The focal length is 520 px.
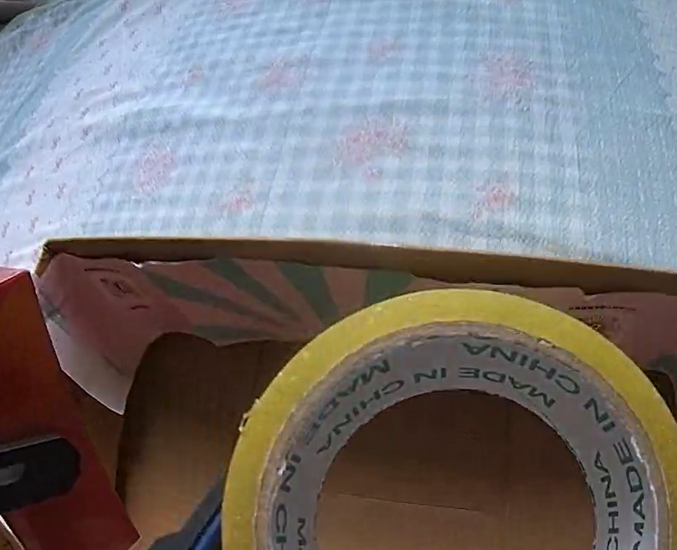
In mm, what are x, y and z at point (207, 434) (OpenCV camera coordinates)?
(-74, 82, 263)

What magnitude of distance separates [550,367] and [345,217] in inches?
8.55

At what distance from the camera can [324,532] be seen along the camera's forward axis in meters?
0.227

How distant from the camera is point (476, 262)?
0.166 metres

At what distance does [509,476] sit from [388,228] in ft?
0.492

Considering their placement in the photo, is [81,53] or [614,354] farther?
[81,53]

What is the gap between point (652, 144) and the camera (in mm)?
271

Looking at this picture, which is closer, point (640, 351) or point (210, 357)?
point (640, 351)

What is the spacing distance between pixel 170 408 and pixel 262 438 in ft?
0.665

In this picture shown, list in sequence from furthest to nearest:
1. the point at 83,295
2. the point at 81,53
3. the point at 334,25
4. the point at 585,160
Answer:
the point at 81,53 → the point at 334,25 → the point at 585,160 → the point at 83,295

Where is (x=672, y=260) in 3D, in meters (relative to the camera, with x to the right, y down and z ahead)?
(0.179, -0.012, 0.237)

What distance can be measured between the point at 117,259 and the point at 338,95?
201 millimetres

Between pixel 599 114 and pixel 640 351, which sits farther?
pixel 599 114

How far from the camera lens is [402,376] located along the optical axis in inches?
4.10

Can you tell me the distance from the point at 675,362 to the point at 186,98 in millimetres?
397

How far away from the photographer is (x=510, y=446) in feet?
0.723

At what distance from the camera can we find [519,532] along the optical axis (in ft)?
0.666

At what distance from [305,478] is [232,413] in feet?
0.576

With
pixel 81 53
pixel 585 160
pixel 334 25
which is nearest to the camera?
pixel 585 160

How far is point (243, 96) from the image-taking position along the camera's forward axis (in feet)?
1.246

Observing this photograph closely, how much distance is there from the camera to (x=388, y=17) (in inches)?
15.07

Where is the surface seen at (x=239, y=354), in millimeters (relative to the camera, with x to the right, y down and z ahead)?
(-55, 42, 276)

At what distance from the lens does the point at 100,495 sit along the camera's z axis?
0.155 metres
